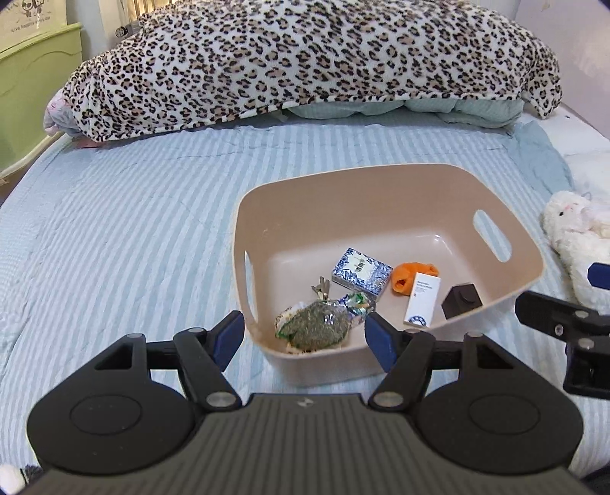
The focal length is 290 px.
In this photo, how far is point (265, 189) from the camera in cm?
30.2

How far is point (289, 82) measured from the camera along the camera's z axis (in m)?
0.540

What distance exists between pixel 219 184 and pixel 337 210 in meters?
0.237

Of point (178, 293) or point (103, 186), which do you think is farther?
point (103, 186)

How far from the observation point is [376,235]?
38.1 centimetres

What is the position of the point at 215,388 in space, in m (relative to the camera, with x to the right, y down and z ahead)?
(-0.023, 0.036, 0.064)

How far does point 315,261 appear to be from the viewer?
0.369 meters

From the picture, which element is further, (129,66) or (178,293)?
(129,66)

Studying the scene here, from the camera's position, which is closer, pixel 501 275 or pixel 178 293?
pixel 501 275

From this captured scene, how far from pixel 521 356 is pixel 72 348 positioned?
1.885 ft

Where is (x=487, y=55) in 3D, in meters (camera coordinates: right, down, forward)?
(0.427, -0.452, 0.450)

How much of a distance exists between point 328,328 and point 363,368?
0.173ft

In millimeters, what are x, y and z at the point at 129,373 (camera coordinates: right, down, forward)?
(-49, 35, 62)

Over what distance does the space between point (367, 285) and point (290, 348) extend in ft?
0.380

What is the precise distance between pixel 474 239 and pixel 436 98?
0.453 meters

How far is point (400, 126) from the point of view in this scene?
61.4 cm

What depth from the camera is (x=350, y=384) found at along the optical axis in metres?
0.259

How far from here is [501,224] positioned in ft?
0.900

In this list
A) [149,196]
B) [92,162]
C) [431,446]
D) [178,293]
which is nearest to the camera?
[431,446]

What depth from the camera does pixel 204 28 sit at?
48.5 centimetres

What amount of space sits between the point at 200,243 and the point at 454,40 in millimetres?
671

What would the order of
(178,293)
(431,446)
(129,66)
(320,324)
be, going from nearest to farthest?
1. (431,446)
2. (320,324)
3. (178,293)
4. (129,66)

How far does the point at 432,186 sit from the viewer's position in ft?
1.125
